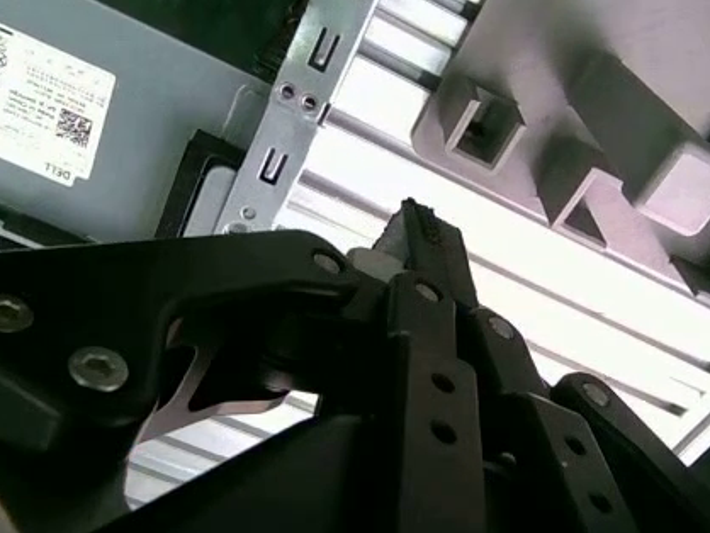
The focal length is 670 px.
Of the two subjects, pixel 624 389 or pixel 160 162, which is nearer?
pixel 160 162

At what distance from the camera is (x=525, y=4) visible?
328 millimetres

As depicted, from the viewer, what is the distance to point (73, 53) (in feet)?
0.66

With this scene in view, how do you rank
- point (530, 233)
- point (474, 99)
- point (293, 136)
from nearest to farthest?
point (293, 136)
point (474, 99)
point (530, 233)

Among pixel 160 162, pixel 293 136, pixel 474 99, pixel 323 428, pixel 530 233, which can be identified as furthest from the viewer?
pixel 530 233

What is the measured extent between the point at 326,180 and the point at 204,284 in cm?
29.3

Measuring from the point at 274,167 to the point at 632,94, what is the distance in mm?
168

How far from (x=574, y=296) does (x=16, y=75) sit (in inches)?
12.86

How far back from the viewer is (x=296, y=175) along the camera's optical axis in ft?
0.66

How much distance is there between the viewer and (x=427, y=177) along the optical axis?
1.250 feet

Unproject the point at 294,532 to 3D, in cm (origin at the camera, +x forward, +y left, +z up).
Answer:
(6.9, 0.6, -2.8)

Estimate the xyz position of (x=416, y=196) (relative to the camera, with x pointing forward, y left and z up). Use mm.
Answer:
(387, -36, 40)

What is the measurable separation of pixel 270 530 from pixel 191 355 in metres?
0.04

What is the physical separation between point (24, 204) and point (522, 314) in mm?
297

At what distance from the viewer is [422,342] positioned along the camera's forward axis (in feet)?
0.33

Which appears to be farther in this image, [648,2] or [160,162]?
[648,2]

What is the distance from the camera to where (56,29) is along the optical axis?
0.652 ft

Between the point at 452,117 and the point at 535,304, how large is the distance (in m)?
0.15

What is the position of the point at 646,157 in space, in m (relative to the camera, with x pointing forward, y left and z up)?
(0.233, -0.102, 0.038)

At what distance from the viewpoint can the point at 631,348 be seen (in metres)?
0.43

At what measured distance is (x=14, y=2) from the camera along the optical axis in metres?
0.20

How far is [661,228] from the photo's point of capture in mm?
380

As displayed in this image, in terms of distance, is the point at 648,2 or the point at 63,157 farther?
the point at 648,2
